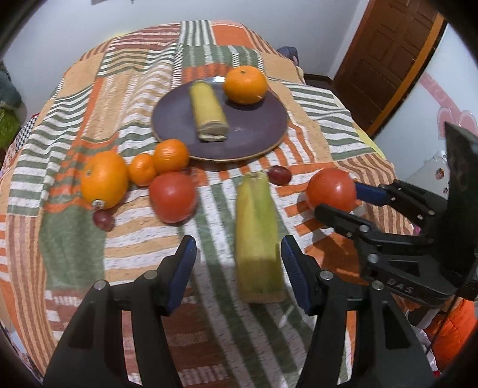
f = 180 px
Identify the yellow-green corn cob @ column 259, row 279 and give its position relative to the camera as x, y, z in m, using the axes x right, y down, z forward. (0.014, 0.060, 0.117)
